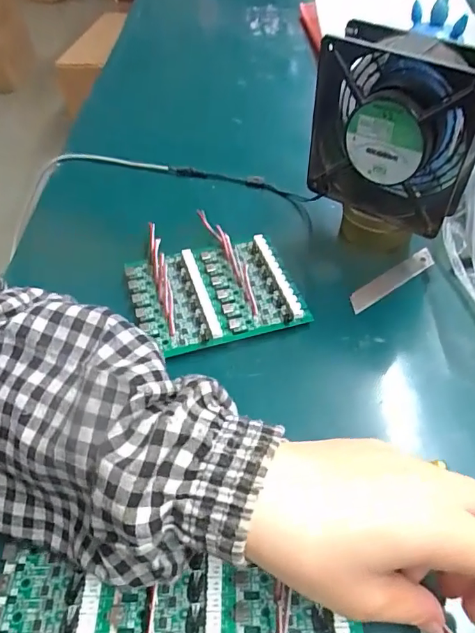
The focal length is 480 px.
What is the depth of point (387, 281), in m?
0.40
